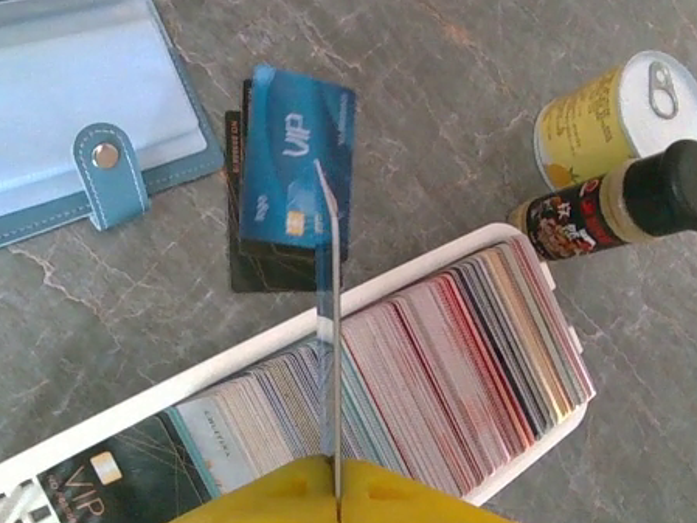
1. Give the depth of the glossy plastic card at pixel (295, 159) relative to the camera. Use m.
0.29 meters.
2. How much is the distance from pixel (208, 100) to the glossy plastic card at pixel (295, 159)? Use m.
0.05 meters.
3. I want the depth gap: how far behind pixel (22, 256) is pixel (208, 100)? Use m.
0.04 meters.
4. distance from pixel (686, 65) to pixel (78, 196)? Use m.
0.43 meters.
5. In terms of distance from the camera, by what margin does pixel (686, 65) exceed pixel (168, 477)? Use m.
0.22 meters.
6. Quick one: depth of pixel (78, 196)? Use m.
0.24 meters.
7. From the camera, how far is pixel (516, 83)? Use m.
0.37 meters.
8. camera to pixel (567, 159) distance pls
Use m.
0.34 meters.
